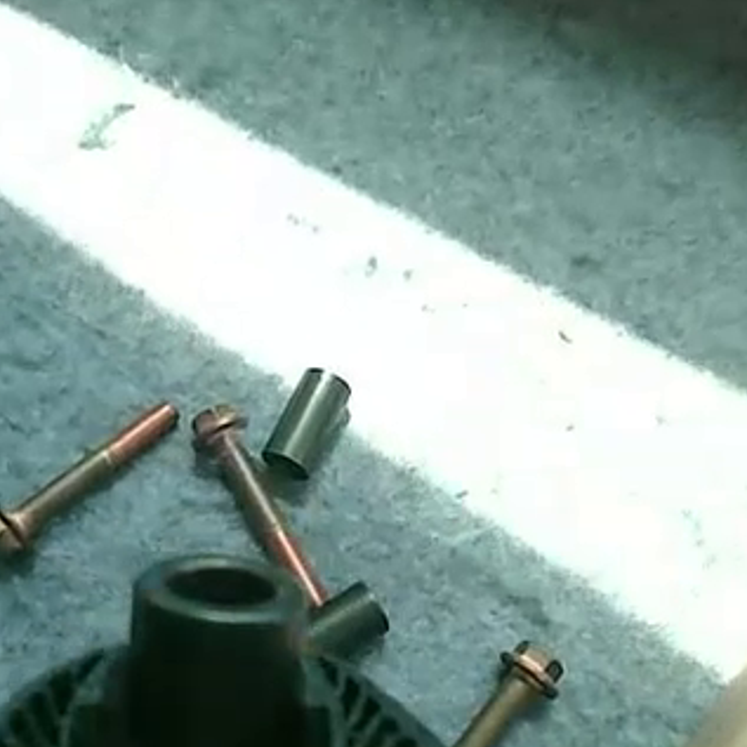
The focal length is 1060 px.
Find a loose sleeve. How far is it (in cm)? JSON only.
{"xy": [305, 420], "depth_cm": 34.6}
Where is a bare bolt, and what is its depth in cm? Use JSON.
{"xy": [76, 479], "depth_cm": 34.9}
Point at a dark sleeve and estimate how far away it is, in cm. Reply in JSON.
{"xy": [199, 736], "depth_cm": 11.2}
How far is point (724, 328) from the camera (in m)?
0.369
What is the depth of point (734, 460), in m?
0.352
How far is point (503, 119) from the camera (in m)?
0.401
